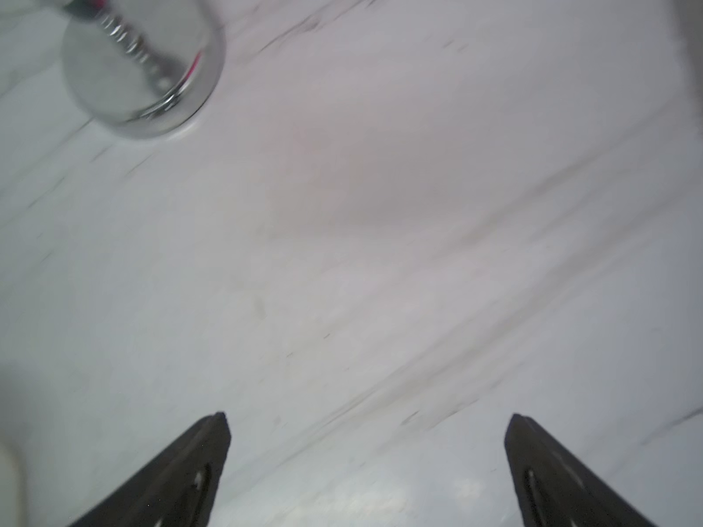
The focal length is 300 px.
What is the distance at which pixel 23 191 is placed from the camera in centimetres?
31.3

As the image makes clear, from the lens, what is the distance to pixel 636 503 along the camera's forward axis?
7.90 inches

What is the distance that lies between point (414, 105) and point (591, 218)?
0.568 ft

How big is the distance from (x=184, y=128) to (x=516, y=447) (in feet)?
1.126

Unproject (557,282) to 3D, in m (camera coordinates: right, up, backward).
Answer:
(0.165, -0.014, -0.227)

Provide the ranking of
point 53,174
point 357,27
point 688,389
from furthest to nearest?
point 53,174 > point 357,27 > point 688,389

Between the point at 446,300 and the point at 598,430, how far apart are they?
0.141 m

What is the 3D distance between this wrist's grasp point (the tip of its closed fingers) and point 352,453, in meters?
0.167

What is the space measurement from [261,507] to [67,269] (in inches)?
10.55

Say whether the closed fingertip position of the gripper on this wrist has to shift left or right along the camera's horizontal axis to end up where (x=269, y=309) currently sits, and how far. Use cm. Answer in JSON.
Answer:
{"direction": "left", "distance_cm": 7.7}

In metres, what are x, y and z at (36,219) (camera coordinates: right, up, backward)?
(-0.306, 0.040, -0.306)

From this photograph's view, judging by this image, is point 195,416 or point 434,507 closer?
point 434,507

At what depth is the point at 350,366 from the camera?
0.799 feet

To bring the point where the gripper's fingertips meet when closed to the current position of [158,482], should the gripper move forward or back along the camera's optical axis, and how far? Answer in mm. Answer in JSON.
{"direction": "back", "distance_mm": 28}

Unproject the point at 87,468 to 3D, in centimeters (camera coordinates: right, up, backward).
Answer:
(-22.4, -16.4, -26.6)

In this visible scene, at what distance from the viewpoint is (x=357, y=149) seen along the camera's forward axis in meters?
0.266

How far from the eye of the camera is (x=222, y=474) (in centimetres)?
24.9

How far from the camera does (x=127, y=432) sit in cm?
26.5

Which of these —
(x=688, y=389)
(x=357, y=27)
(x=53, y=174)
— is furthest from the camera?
(x=53, y=174)

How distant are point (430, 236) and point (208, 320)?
20.5 cm

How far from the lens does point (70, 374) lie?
27.9cm

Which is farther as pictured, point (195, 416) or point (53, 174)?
point (53, 174)

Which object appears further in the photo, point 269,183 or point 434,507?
point 269,183

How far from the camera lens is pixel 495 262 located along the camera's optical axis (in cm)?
23.6

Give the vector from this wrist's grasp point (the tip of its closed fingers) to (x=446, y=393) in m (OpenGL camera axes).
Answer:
(0.069, -0.045, -0.134)

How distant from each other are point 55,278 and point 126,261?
7.2 centimetres

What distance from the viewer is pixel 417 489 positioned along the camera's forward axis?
0.736 feet
